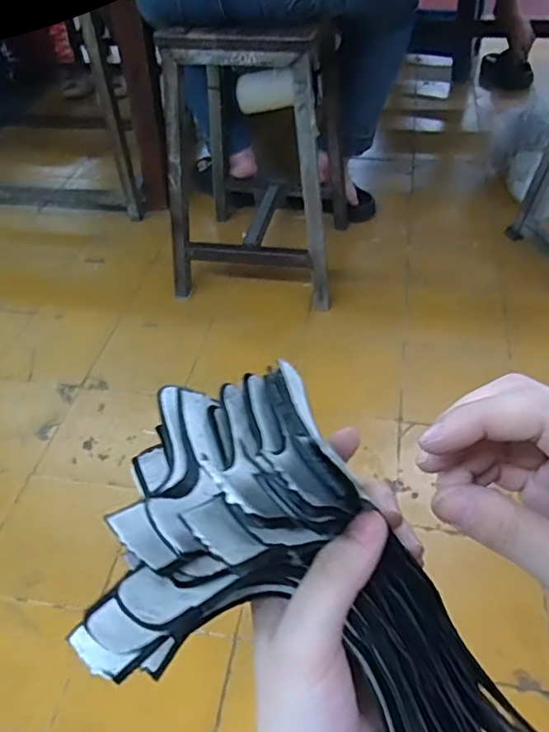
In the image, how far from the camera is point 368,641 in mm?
234

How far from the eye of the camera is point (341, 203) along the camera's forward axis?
4.461 feet

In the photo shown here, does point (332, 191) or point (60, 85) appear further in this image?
point (60, 85)

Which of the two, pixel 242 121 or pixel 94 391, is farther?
pixel 242 121

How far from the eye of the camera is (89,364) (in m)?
1.118

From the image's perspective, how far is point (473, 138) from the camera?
1.856 meters

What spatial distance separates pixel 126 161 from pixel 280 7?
1.955ft

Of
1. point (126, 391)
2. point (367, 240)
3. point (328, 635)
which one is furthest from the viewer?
point (367, 240)

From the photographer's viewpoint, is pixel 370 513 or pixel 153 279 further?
pixel 153 279

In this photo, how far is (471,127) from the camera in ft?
6.185

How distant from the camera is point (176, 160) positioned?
1.068 metres

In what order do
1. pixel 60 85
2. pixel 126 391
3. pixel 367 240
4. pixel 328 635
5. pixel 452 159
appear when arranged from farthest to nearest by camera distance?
1. pixel 60 85
2. pixel 452 159
3. pixel 367 240
4. pixel 126 391
5. pixel 328 635

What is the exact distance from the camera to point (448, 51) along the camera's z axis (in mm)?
1992

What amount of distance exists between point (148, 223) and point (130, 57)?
1.209 ft

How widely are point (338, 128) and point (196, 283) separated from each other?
0.449 metres

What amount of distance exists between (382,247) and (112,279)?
0.623 metres

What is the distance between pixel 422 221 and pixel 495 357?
0.489m

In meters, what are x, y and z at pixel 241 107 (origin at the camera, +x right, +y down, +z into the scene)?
(-0.069, -0.533, 1.194)

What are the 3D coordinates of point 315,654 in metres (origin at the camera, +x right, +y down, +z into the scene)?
(0.014, 0.102, 0.205)

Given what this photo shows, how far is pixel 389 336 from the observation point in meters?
1.144

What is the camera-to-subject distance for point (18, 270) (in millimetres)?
1343

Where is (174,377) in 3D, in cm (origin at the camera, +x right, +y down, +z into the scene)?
(-18.7, 2.2, 108.0)

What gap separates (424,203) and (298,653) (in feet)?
4.661
